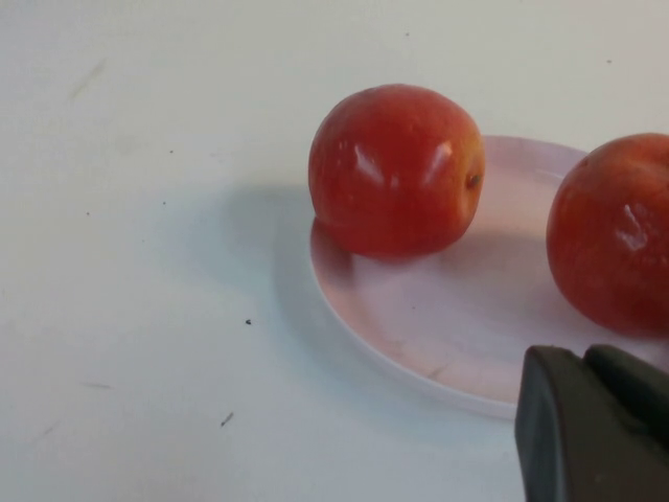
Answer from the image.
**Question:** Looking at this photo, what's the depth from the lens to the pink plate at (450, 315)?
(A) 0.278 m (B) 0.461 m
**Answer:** A

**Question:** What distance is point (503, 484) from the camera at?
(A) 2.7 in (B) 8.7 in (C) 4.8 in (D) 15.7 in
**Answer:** B

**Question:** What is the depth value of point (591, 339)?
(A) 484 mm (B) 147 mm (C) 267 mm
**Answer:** C

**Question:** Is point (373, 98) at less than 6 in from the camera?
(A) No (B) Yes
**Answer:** A

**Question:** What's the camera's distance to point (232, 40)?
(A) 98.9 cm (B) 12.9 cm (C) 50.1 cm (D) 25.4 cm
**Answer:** C

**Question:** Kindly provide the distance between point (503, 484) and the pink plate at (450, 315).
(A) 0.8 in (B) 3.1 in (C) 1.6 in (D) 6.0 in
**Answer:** B

